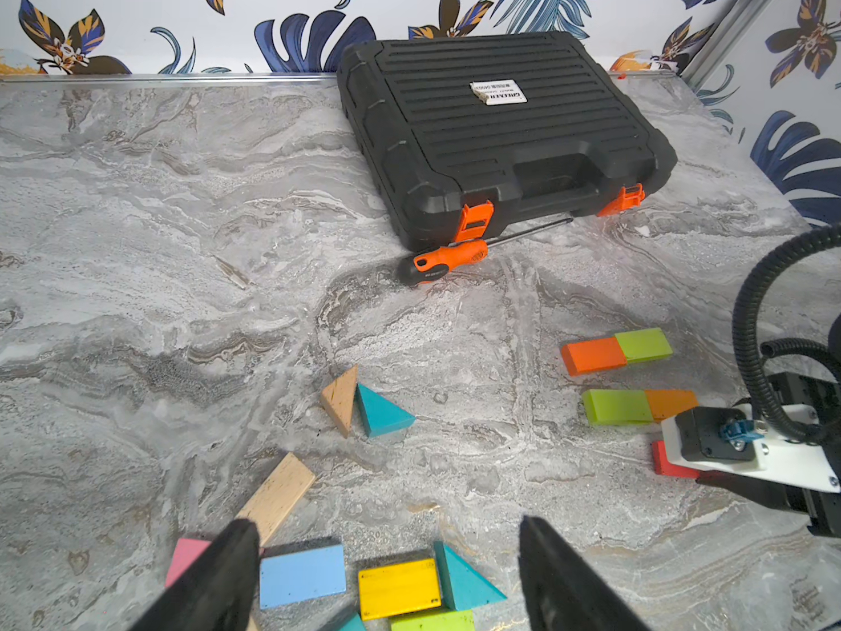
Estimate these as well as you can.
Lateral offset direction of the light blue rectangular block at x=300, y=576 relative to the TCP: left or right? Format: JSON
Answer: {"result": "left"}
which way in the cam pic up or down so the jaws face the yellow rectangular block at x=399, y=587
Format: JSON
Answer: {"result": "down"}
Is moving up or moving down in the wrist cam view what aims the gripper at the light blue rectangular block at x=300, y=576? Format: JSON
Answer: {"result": "down"}
